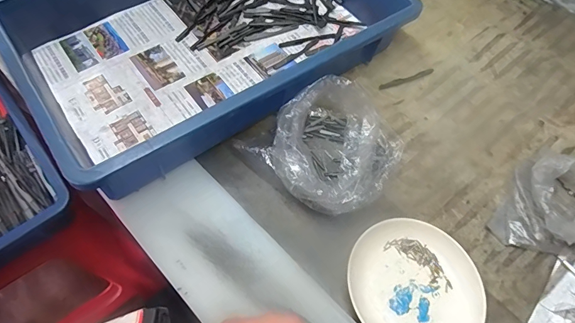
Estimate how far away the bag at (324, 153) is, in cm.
39.4
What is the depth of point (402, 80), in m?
0.48
